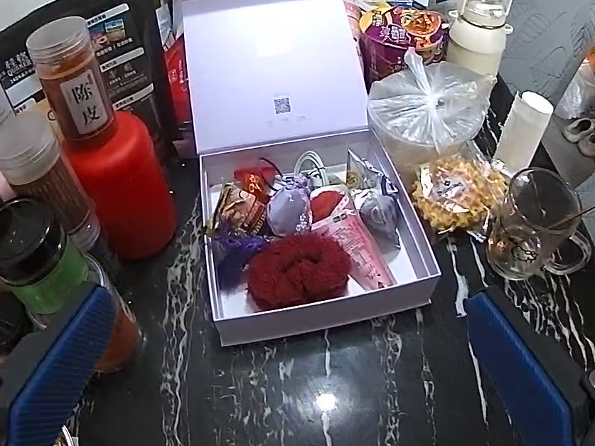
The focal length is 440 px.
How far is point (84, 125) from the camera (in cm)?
37.9
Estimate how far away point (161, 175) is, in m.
0.470
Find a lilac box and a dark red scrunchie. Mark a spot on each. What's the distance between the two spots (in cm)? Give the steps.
Lilac box: at (279, 92), depth ≈ 54.6 cm
Dark red scrunchie: at (298, 268), depth ≈ 42.0 cm
Gap in the image plane ≈ 19.3 cm
Depth gap = 54.6 - 42.0 = 12.6 cm
Straight-line distance = sqrt(gap in the image plane^2 + depth gap^2) = sqrt(19.3^2 + 12.6^2) = 23.0 cm
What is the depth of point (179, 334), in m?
0.422
